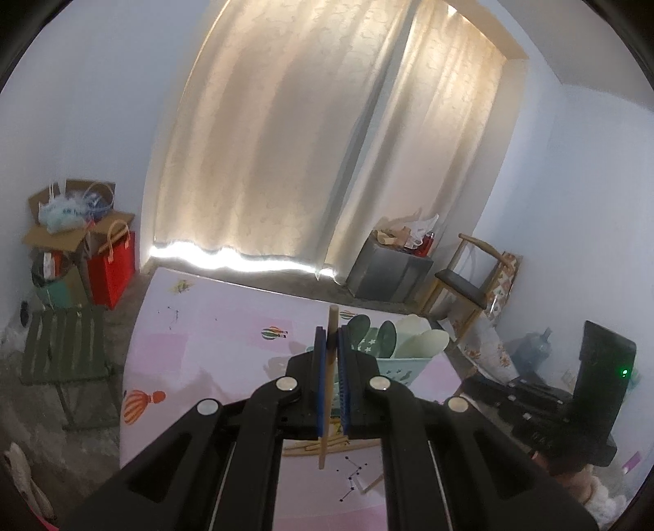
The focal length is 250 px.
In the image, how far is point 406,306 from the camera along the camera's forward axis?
1.909m

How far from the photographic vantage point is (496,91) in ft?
4.364

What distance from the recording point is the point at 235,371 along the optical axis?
386 millimetres

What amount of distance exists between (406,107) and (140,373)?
181.2cm

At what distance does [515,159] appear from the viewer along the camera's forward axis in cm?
141.6

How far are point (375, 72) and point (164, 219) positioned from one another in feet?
5.309

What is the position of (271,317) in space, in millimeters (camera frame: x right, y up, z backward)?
(-121, -93, -541)

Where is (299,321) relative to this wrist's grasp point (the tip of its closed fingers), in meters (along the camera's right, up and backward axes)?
(-0.063, -0.069, -0.434)

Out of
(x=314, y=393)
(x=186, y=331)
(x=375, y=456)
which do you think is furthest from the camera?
(x=186, y=331)

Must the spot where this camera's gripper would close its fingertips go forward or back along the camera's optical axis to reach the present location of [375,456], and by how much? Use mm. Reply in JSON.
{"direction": "forward", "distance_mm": 194}

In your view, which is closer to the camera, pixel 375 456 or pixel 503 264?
pixel 375 456

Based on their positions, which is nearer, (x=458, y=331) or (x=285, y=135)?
(x=285, y=135)

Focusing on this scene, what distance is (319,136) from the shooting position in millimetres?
1375

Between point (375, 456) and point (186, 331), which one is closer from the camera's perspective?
point (375, 456)

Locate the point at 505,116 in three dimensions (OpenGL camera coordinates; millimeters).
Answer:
(1403, 1253, -1321)

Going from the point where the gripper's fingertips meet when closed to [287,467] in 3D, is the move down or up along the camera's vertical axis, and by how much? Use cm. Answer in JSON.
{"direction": "down", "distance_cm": 23.0}

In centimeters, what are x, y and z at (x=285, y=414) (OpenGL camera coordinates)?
(-1.4, -4.7, -7.6)

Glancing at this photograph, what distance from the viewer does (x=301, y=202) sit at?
62.11 inches

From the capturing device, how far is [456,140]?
5.120 ft

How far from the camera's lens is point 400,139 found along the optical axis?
1.412 metres

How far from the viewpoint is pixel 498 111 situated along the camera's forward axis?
53.50 inches

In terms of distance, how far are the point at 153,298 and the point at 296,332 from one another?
1.052ft

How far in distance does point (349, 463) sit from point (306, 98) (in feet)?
5.328

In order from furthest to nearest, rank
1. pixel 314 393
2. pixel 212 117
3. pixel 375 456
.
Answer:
pixel 212 117 → pixel 375 456 → pixel 314 393

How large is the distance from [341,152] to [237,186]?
0.676 meters

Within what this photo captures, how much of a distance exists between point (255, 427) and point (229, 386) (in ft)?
1.136

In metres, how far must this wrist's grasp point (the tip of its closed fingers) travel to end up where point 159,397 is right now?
0.322
